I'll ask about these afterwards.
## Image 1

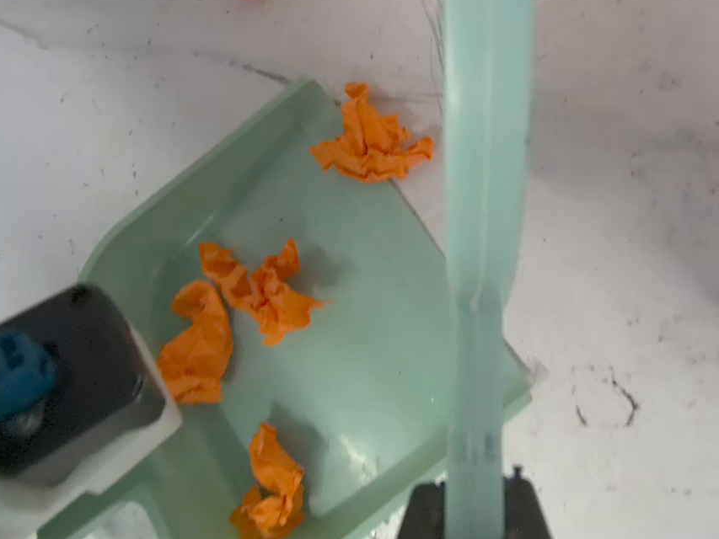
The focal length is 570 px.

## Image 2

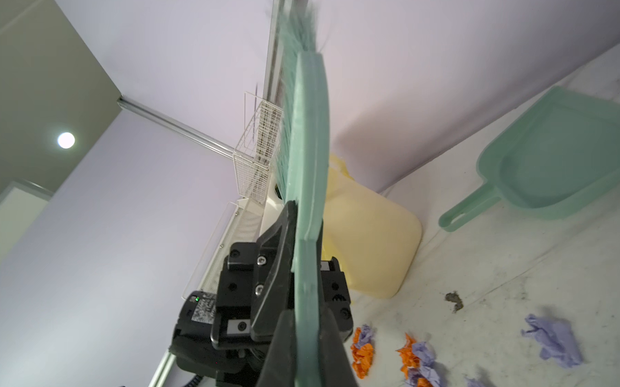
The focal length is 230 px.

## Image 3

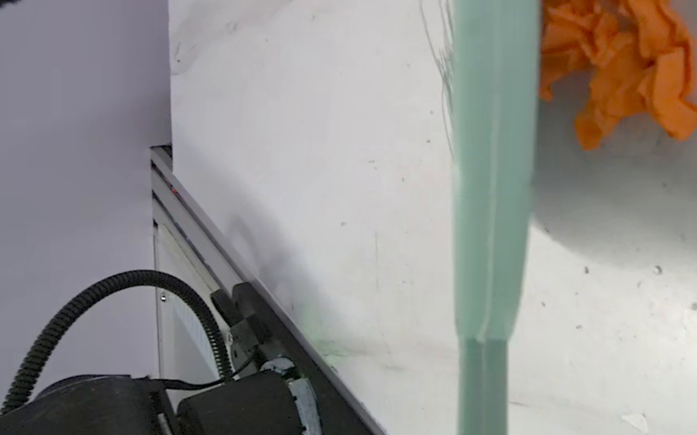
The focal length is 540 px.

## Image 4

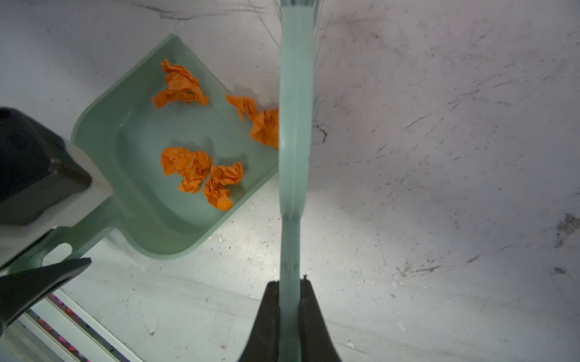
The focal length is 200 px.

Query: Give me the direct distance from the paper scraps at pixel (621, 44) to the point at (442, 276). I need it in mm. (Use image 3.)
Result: 115 millimetres
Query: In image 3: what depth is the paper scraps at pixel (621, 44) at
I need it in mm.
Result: 125 millimetres
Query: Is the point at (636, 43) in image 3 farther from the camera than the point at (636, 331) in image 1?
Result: nope
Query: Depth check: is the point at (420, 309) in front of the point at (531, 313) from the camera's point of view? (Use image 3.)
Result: nope
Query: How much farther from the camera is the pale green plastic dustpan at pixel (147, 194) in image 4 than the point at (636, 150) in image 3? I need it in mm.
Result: 53 millimetres
